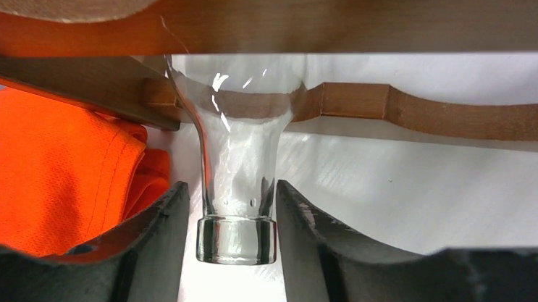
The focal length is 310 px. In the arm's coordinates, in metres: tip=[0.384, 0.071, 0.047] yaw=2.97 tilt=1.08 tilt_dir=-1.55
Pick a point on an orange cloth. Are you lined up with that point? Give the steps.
Orange cloth: at (35, 164)
Going straight down, the gripper lands at: (231, 188)
Error right in the picture ≈ -0.088 m
Error up in the picture ≈ 0.011 m
Picture right, in the arm's axes = (cos(yaw), sin(yaw)) = (cos(2.97), sin(2.97)) = (-0.985, 0.171)
Picture up, in the arm's axes = (-sin(yaw), cos(yaw)) = (-0.171, -0.985)
Move = error right × picture right + error up × picture up = -0.088 × (-0.985, 0.171) + 0.011 × (-0.171, -0.985) = (0.085, -0.026) m
Goal = tip + move = (0.384, 0.071) + (0.085, -0.026) = (0.469, 0.045) m
Length of the move = √(0.085² + (-0.026)²) = 0.089 m
Lined up (within 0.02 m)? 0.089 ≥ 0.02, so no
